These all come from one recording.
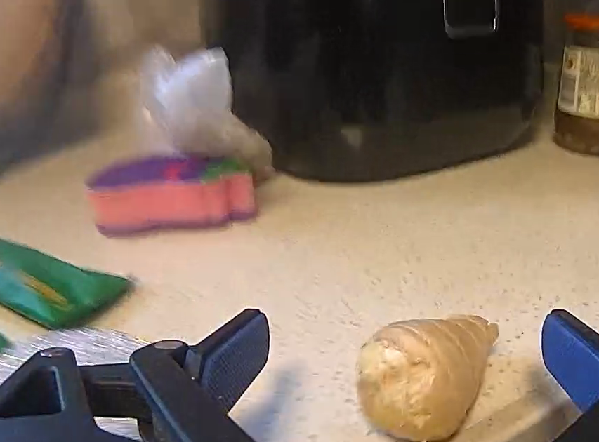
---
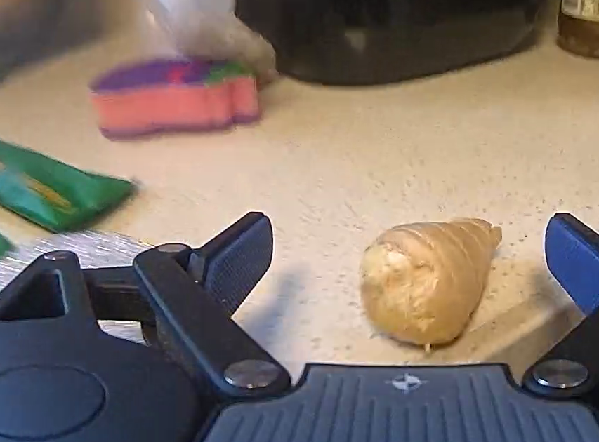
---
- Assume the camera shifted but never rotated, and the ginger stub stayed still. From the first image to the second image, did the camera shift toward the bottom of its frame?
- Yes.
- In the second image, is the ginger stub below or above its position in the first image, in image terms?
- Above.
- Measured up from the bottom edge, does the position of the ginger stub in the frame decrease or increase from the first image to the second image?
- Increase.
